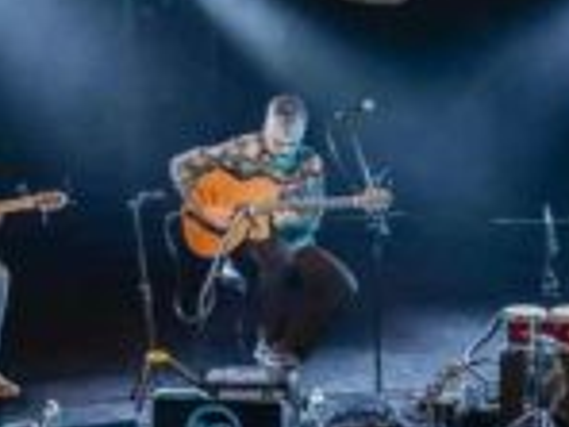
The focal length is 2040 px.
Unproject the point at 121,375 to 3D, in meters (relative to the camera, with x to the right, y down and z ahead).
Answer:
(-0.91, 0.90, 11.40)

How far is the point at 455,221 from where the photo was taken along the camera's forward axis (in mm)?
14560

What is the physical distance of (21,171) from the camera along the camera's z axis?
14.1m

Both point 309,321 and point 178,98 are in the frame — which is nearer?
point 309,321

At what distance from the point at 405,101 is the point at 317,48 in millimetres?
744

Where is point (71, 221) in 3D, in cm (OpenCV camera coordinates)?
(-149, 5, 1433)

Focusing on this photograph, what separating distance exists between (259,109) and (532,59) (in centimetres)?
194

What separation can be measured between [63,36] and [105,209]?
1246 millimetres

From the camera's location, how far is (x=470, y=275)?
1451 cm

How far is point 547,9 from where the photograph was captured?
14114 millimetres

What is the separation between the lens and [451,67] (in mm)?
14310

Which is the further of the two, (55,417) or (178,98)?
(178,98)

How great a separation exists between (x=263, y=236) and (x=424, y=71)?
405 centimetres

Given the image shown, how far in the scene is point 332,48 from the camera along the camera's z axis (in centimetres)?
1421

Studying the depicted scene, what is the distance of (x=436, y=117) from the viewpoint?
14423 millimetres

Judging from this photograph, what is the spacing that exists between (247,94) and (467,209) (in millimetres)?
1783

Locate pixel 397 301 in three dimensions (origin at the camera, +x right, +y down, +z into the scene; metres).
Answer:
(0.78, 0.60, 13.95)

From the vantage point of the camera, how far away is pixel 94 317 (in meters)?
13.3

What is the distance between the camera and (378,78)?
46.9ft

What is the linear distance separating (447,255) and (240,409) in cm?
633
